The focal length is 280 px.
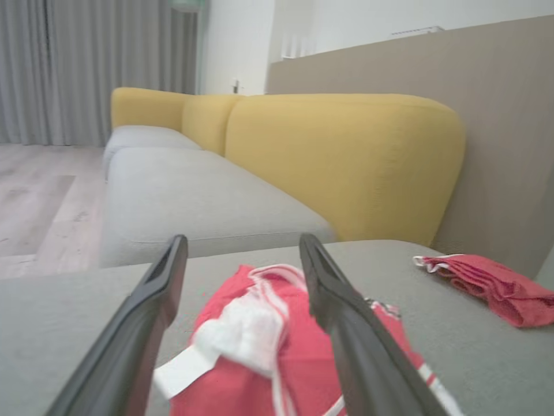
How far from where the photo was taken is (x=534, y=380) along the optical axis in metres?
0.295

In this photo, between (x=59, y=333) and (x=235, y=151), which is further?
(x=235, y=151)

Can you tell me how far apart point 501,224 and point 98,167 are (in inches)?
100.80

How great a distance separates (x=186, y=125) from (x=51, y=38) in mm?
1826

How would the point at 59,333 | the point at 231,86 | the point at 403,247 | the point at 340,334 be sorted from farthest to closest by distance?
the point at 231,86, the point at 403,247, the point at 59,333, the point at 340,334

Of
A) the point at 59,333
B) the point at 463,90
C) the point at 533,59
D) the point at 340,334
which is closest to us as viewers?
the point at 340,334

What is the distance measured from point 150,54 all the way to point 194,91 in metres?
0.623

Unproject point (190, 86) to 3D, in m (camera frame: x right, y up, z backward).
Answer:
(-1.064, 1.505, -3.438)

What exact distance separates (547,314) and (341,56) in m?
1.191

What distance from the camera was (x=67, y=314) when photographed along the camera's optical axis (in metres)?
0.251

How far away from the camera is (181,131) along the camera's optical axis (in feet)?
8.567

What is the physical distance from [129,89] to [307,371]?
2.871 meters

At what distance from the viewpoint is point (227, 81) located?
2.442 metres

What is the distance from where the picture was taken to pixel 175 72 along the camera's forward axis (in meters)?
3.295

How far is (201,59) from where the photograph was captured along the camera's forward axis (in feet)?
10.368

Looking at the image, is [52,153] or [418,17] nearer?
[418,17]

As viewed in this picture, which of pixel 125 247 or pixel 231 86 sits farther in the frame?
pixel 231 86

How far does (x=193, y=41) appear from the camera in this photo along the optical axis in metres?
3.302

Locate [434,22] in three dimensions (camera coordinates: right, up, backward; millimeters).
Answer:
(633, 749, -1223)

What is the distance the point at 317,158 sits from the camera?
90.7 cm

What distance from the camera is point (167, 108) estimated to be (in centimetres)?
252.1

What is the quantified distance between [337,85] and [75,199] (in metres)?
1.541

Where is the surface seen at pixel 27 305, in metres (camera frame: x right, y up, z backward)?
(-0.256, -0.101, -0.253)
